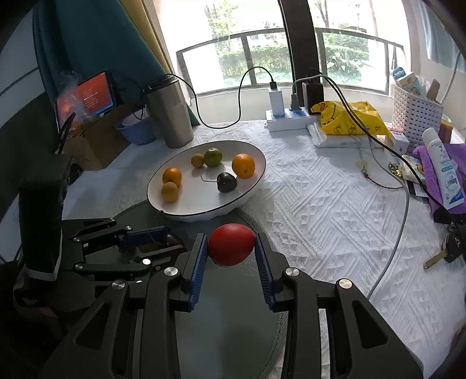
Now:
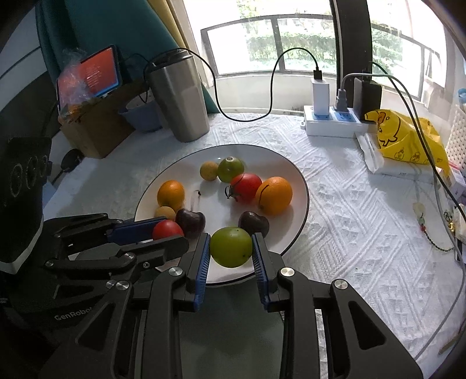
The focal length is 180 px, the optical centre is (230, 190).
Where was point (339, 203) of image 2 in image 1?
[292, 168]
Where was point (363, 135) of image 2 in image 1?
[312, 124]
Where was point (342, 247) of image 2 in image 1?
[297, 192]
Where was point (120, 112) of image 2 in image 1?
[118, 127]
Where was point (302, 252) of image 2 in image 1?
[267, 198]
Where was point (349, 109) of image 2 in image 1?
[301, 108]
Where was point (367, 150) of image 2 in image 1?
[314, 133]
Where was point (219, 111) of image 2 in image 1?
[200, 123]
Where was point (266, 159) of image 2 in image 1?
[237, 148]
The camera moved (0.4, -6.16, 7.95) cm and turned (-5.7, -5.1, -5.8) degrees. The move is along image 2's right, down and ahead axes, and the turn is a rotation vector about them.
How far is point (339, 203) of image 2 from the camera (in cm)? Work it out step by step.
Match in image 1: (292, 168)
Lens distortion: too large to triangulate
Depth by eye ~ 16.7 cm
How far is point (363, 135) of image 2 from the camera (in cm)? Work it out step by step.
Match in image 1: (312, 124)
Lens distortion: too large to triangulate
Depth by eye ~ 21.4 cm
